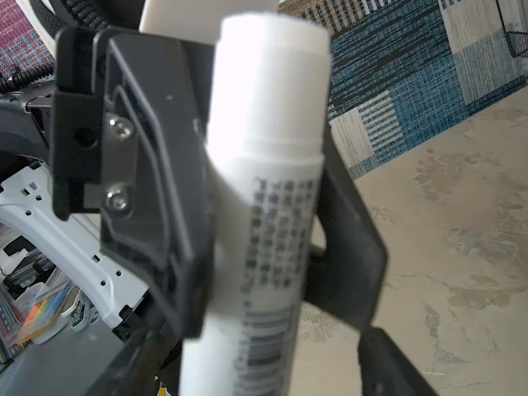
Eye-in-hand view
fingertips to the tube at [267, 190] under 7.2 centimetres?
Yep.

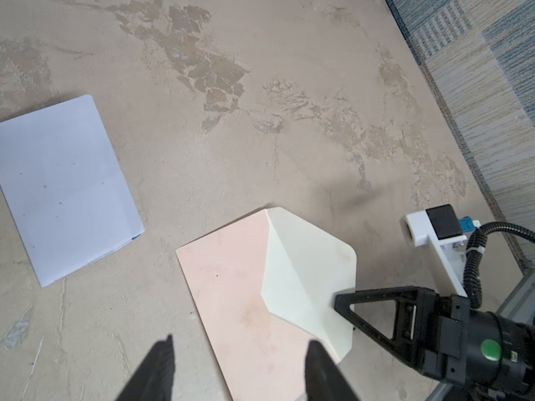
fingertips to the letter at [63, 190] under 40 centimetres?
Yep.

